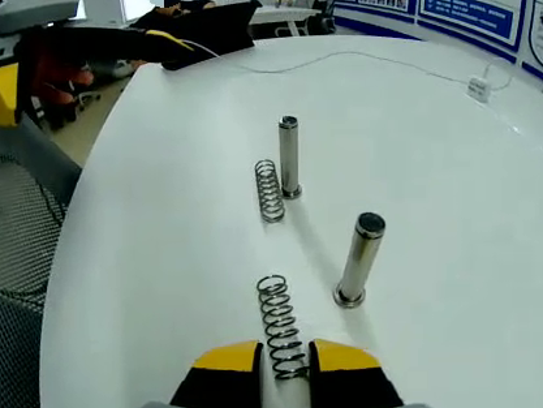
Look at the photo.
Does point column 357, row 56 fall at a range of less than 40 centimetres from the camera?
No
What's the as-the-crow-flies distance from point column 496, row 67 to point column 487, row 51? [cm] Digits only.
140.9
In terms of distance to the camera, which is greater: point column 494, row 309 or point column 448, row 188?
point column 448, row 188
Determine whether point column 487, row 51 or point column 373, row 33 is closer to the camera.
point column 487, row 51
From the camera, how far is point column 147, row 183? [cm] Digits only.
22.1
